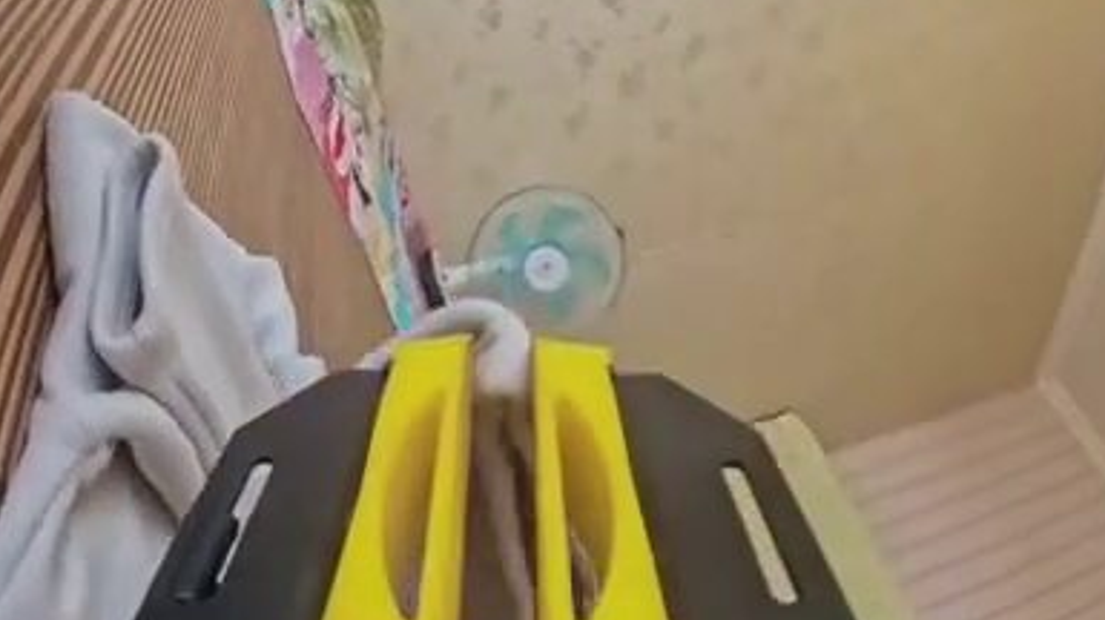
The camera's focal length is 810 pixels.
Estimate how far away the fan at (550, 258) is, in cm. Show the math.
True size ≈ 36.3 cm
Edge pixels: (477, 231), (620, 284)
Size in pixels = √((620 - 477)² + (284 - 231)²) = 153 px
Depth = focal length × true size / size in pixels = 810 × 36.3 / 153 = 192.2 cm
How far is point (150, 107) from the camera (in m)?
0.452
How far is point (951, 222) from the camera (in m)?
2.440
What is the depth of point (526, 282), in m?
1.903
